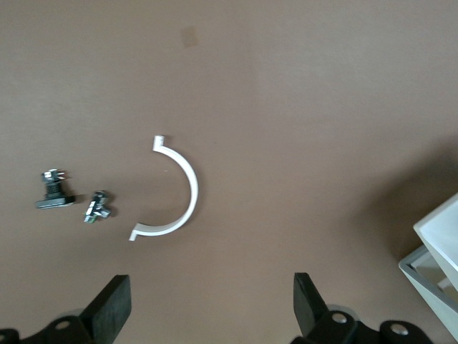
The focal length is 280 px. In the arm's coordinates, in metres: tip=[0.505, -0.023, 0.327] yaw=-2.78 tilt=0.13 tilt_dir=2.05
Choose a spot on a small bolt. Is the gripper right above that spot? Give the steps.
Small bolt: pixel (398, 329)
Spot straight below the gripper: (222, 169)
Error right in the picture ~ 0.068 m
Error up in the picture ~ 0.021 m, ignoring height (the point only appears below the landing spot because of the viewpoint)
Picture right, in the arm's axes = (cos(yaw), sin(yaw)) = (cos(-2.78), sin(-2.78)) = (-0.935, -0.354)
Picture up, in the arm's axes = (-sin(yaw), cos(yaw)) = (0.354, -0.935)
Move = error right * picture right + error up * picture up = 0.068 * (-0.935, -0.354) + 0.021 * (0.354, -0.935) = (-0.056, -0.044) m
Goal = tip + move = (0.505, -0.023) + (-0.056, -0.044) = (0.449, -0.067) m
Distance to move = sqrt((-0.056)**2 + (-0.044)**2) = 0.071 m
Lined up (within 0.02 m)? 0.071 >= 0.02, so no
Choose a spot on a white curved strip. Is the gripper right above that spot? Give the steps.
White curved strip: pixel (140, 229)
Spot straight below the gripper: (222, 169)
Error right in the picture ~ -0.148 m
Error up in the picture ~ -0.103 m
Picture right, in the arm's axes = (cos(yaw), sin(yaw)) = (cos(-2.78), sin(-2.78)) = (-0.935, -0.354)
Picture up, in the arm's axes = (-sin(yaw), cos(yaw)) = (0.354, -0.935)
Move = error right * picture right + error up * picture up = -0.148 * (-0.935, -0.354) + (-0.103) * (0.354, -0.935) = (0.102, 0.149) m
Goal = tip + move = (0.505, -0.023) + (0.102, 0.149) = (0.607, 0.126) m
Distance to move = sqrt(0.102**2 + 0.149**2) = 0.181 m
Lined up (within 0.02 m)? 0.181 >= 0.02, so no
